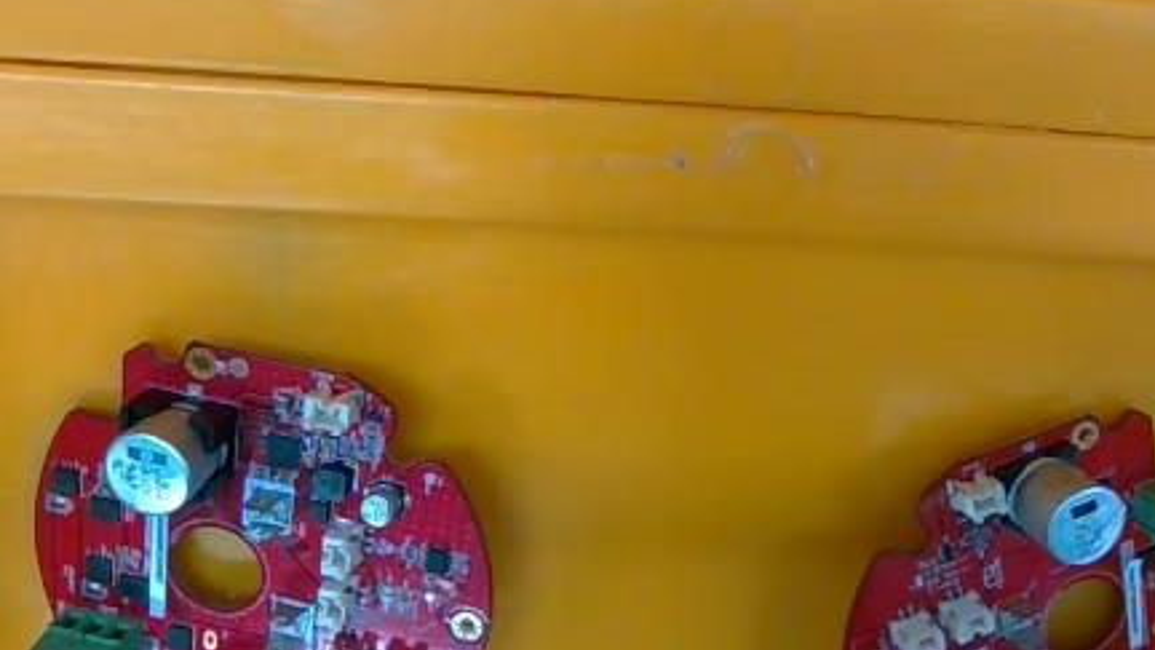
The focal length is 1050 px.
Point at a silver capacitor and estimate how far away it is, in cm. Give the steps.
Position in the image: (1062, 509)
Edges: (1023, 471), (1111, 548)
Apparent size = √((1111 - 1023)² + (548 - 471)²) = 117 px
Real size ≈ 2.1 cm
Distance from the camera = focal length · real size / apparent size = 1050 · 2.1 / 117 = 18.8 cm
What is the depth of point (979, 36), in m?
0.120
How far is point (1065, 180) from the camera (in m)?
0.127
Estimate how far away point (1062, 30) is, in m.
0.120
